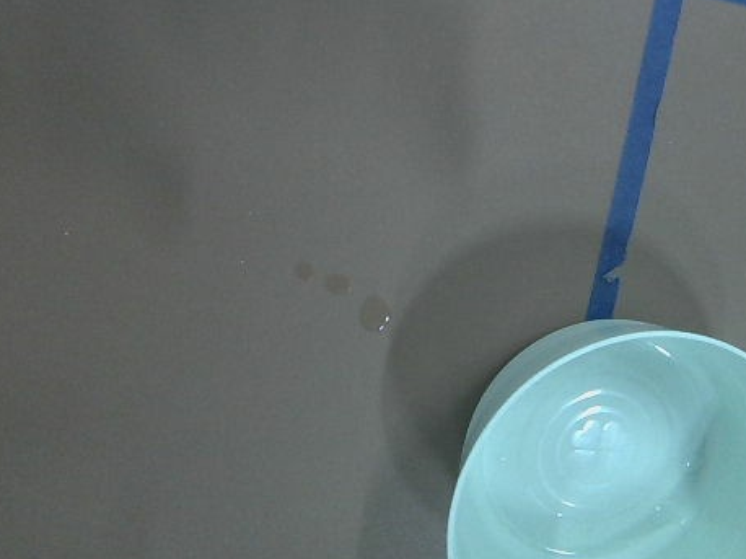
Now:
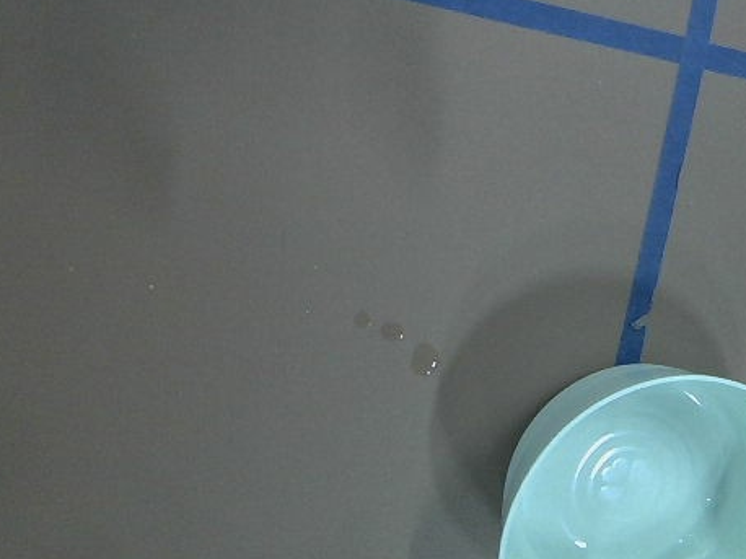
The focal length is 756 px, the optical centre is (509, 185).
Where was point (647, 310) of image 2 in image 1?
[620, 261]
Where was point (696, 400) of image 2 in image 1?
[672, 357]
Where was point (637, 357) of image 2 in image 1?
[609, 312]
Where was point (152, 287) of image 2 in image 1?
[66, 234]
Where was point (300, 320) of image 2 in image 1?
[233, 270]
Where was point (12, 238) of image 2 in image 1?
out of view
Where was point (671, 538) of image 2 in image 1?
[647, 505]
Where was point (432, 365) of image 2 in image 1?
[383, 321]
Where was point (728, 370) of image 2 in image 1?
[708, 327]
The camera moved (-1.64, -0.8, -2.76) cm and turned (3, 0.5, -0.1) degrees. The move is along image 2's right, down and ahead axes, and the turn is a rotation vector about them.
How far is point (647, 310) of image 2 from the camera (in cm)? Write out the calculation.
In image 1: (620, 261)
Lens distortion: small
Corrected for the turn = (620, 261) rotated by (-3, -0.5, 0.1) degrees = (614, 301)
Disparity in x = 614 - 647 = -33 px
Pixels from centre = 614 - 509 = 105 px
Depth = (focal length * move right - pixels from centre * move ahead) / disparity = (756 * (-1.64) - 105 * (-2.76)) / (-33) = (-1239.84 - (-289.8)) / (-33) = -950.04 / (-33) = 28.8 cm
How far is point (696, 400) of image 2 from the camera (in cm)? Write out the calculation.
In image 1: (672, 357)
Lens distortion: small
Corrected for the turn = (672, 357) rotated by (-3, -0.5, 0.1) degrees = (667, 399)
Disparity in x = 667 - 696 = -29 px
Pixels from centre = 667 - 509 = 158 px
Depth = (focal length * move right - pixels from centre * move ahead) / disparity = (756 * (-1.64) - 158 * (-2.76)) / (-29) = (-1239.84 - (-436.08)) / (-29) = -803.76 / (-29) = 27.7 cm
